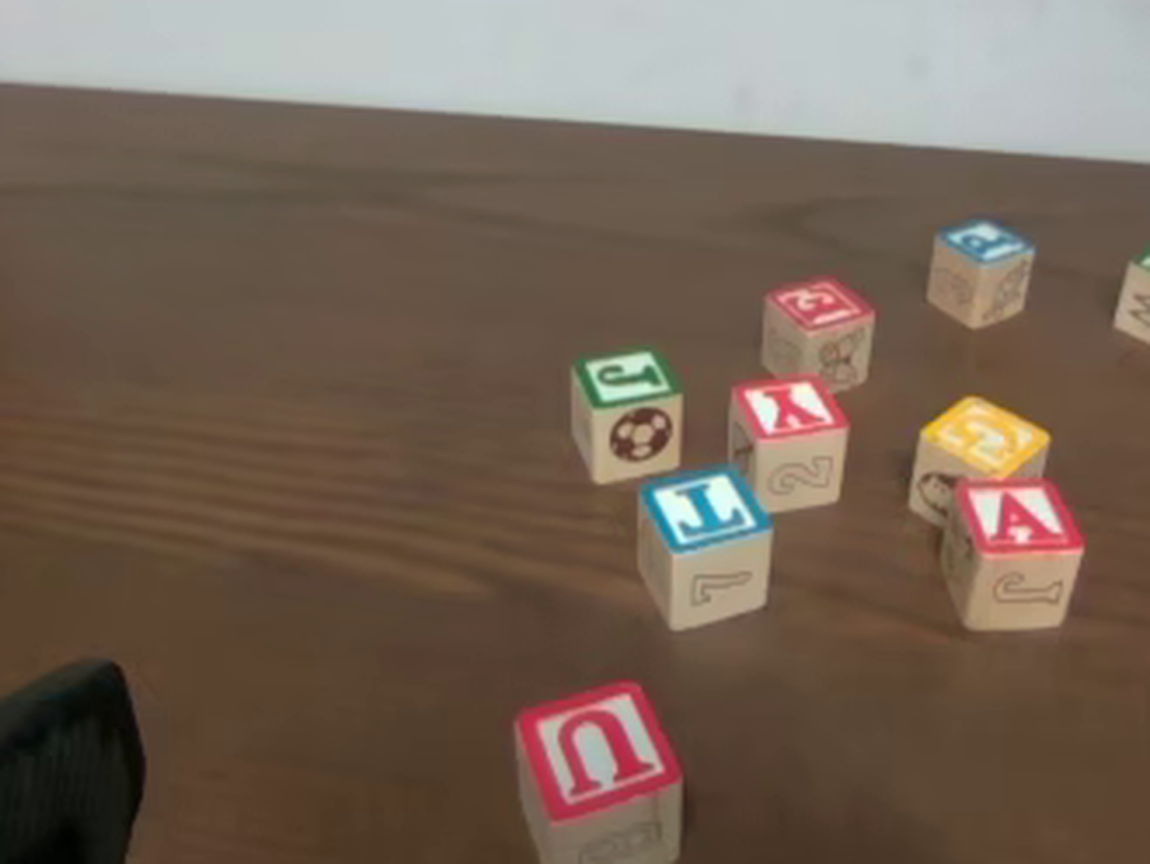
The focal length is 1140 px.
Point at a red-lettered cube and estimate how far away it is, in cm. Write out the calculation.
Position in the image: (594, 761)
Edge pixels: (527, 812), (676, 762)
Size in the image = √((676 - 527)² + (812 - 762)²) = 157 px
Real size ≈ 3.3 cm
Distance from the camera = focal length · real size / size in the image = 1140 · 3.3 / 157 = 24.0 cm
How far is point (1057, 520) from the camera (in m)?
0.32
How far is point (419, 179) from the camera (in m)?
0.56
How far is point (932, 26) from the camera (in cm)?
57.6
